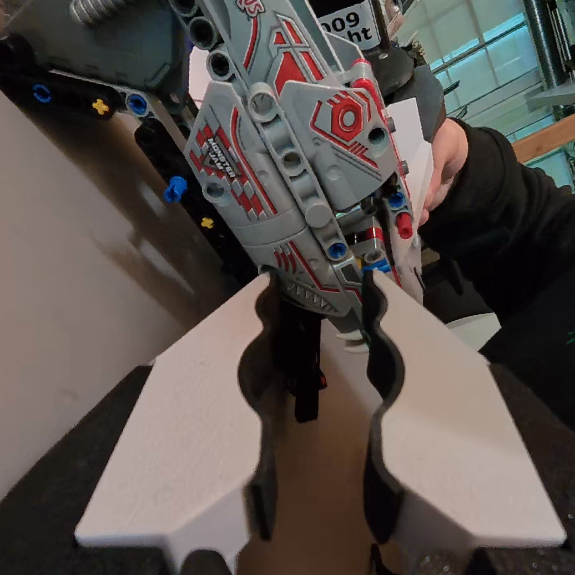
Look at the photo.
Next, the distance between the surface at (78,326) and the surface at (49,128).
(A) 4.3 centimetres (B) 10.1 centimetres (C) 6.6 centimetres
C
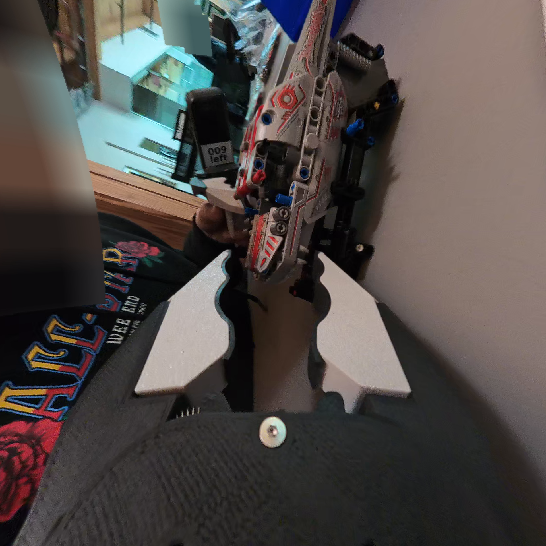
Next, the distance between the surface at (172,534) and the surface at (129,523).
0.8 centimetres
